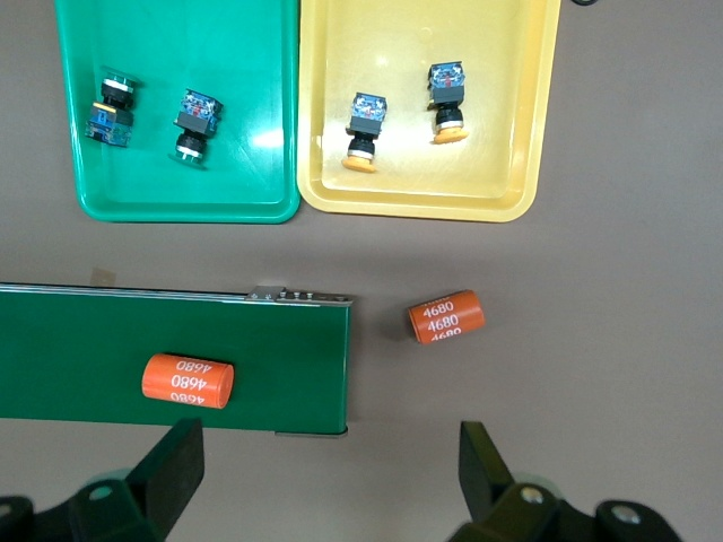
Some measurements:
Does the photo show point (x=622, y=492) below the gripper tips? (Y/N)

Y

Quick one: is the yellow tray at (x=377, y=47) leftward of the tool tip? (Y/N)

N

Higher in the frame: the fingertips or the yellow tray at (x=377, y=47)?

the yellow tray at (x=377, y=47)

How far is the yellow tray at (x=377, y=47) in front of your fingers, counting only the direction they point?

348mm

